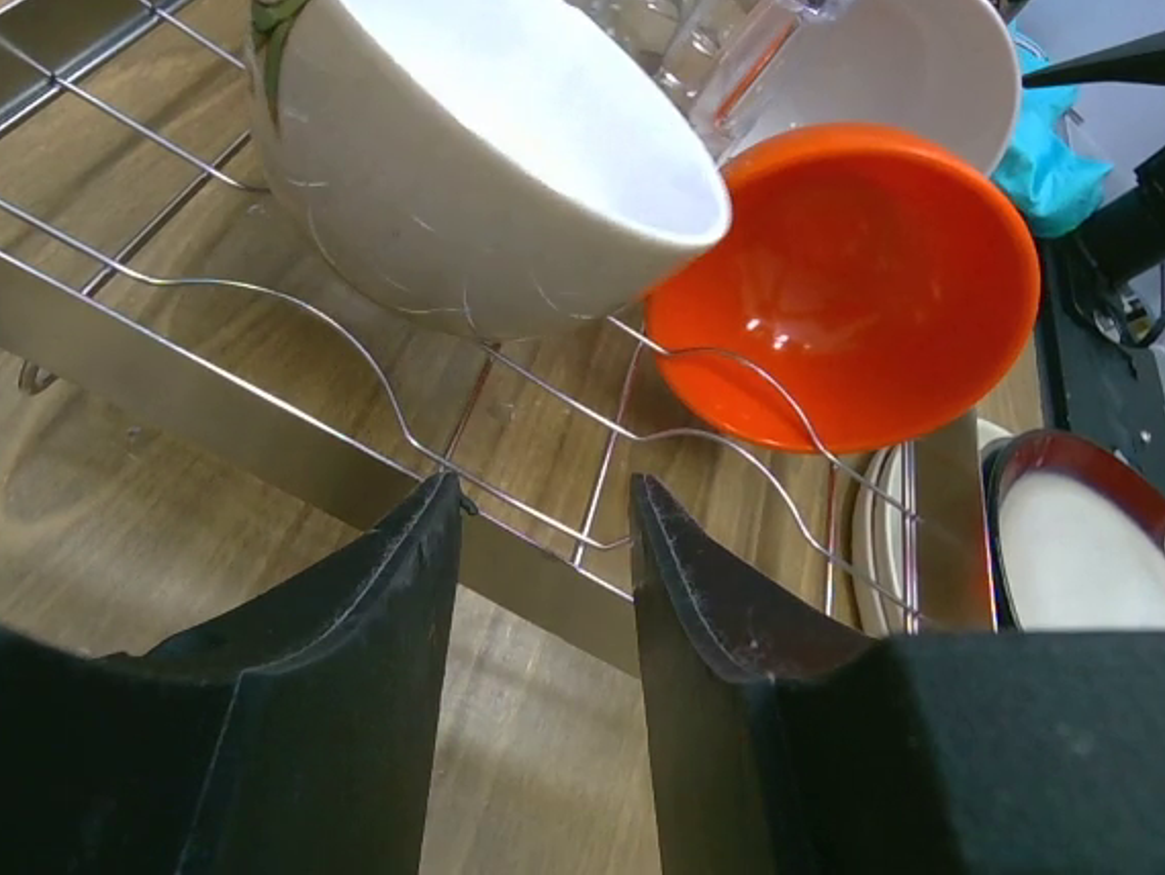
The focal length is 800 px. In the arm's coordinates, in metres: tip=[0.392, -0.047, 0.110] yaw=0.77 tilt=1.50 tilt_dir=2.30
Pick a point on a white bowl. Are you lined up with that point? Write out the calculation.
White bowl: at (467, 148)
Where the gripper would land if lowered straight down: (499, 535)
Gap right in the image ≈ -0.035 m
Gap up in the image ≈ 0.038 m
Image right, in the arm's axes = (cos(yaw), sin(yaw)) = (cos(0.77), sin(0.77)) = (0.718, 0.696)
Image up, in the arm's axes = (-sin(yaw), cos(yaw)) = (-0.696, 0.718)
Move = gap right × image right + gap up × image up = -0.035 × (0.718, 0.696) + 0.038 × (-0.696, 0.718) = (-0.052, 0.003) m
Goal = tip + move = (0.392, -0.047) + (-0.052, 0.003) = (0.340, -0.044) m
Distance to move = √((-0.052)² + 0.003²) = 0.052 m
Lined up (within 0.02 m)? 0.052 ≥ 0.02, so no
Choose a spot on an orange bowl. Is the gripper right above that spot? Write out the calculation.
Orange bowl: at (871, 277)
Where the gripper would land if lowered straight down: (499, 535)
Gap right in the image ≈ 0.107 m
Gap up in the image ≈ 0.102 m
Image right, in the arm's axes = (cos(yaw), sin(yaw)) = (cos(0.77), sin(0.77)) = (0.718, 0.696)
Image up, in the arm's axes = (-sin(yaw), cos(yaw)) = (-0.696, 0.718)
Move = gap right × image right + gap up × image up = 0.107 × (0.718, 0.696) + 0.102 × (-0.696, 0.718) = (0.006, 0.148) m
Goal = tip + move = (0.392, -0.047) + (0.006, 0.148) = (0.398, 0.101) m
Distance to move = √(0.006² + 0.148²) = 0.148 m
Lined up (within 0.02 m)? 0.148 ≥ 0.02, so no
